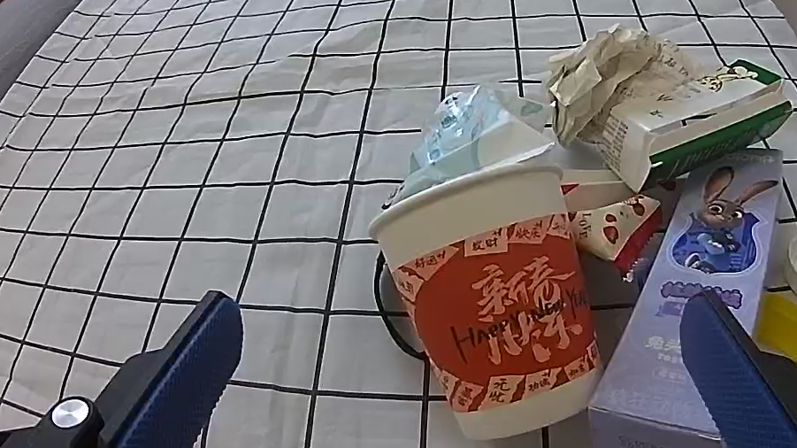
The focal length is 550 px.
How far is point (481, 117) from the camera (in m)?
0.195
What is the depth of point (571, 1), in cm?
39.6
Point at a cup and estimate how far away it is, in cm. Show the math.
Location: (480, 252)
Edges: (417, 330), (581, 275)
Size in pixels = sqrt((581 - 417)**2 + (330 - 275)**2) = 173 px
True size ~ 5.5 cm
Depth = focal length * true size / size in pixels = 550 * 5.5 / 173 = 17.5 cm
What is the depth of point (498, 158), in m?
0.177
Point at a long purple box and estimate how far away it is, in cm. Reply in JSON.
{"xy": [647, 413], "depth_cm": 14.1}
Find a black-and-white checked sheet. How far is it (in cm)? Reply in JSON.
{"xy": [219, 120], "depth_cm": 33.4}
